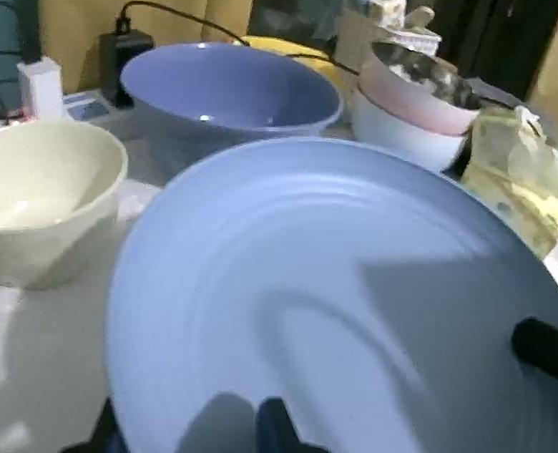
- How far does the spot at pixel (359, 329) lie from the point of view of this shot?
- Around 6.4 in.
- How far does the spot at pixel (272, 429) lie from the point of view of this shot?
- Around 3.9 in.
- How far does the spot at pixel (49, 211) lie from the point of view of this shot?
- Around 11.1 in.
